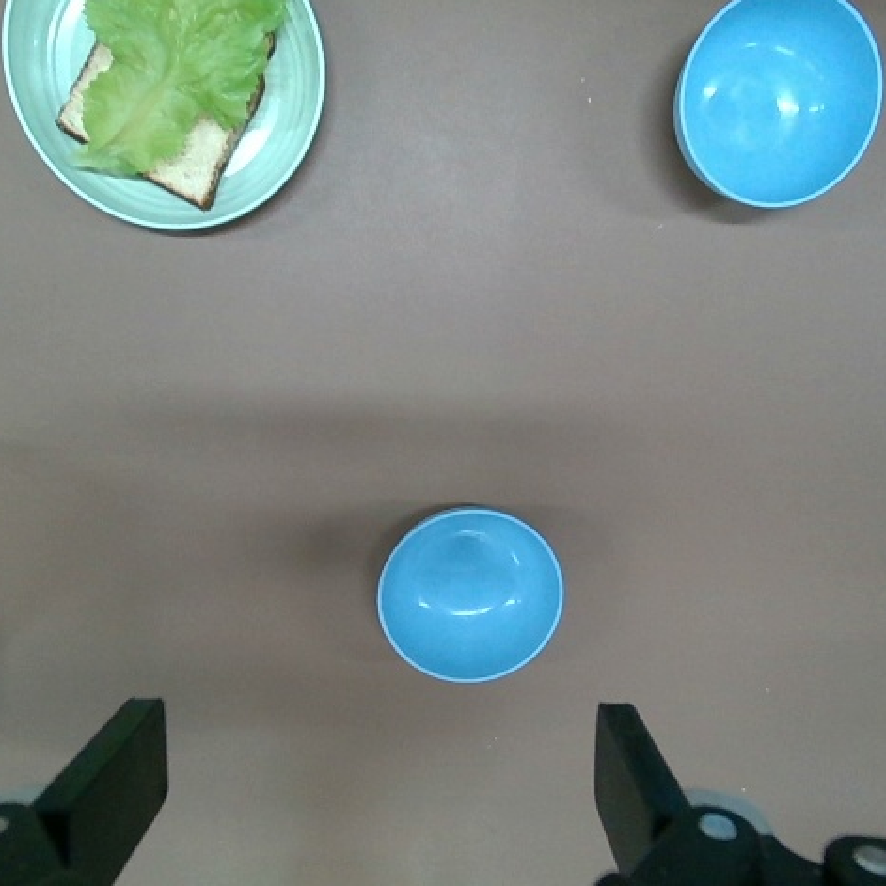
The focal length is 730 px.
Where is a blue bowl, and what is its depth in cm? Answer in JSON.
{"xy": [473, 580], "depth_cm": 56.5}
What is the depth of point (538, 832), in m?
0.638
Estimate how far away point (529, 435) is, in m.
0.549
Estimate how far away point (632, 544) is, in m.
0.577
